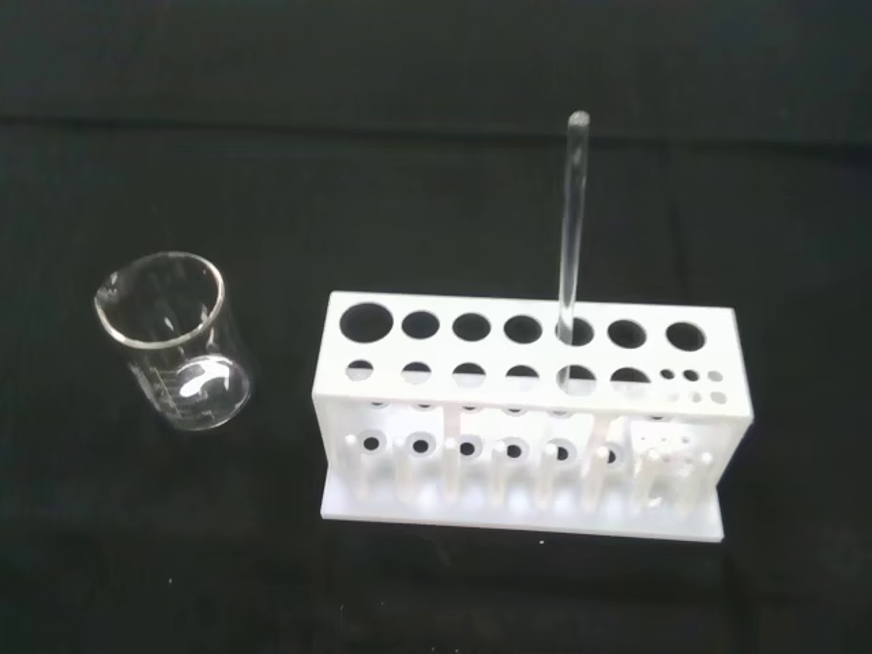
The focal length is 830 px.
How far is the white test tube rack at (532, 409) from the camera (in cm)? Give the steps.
Real size: about 22.7 cm
Edge pixels: (315, 407), (750, 426)
Size in the image = sqrt((750 - 315)^2 + (426 - 407)^2) = 435 px
Distance from the camera = focal length * real size / size in the image = 830 * 22.7 / 435 = 43.3 cm
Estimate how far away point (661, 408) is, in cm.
42.7
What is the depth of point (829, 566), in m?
0.469
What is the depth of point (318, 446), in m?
0.518
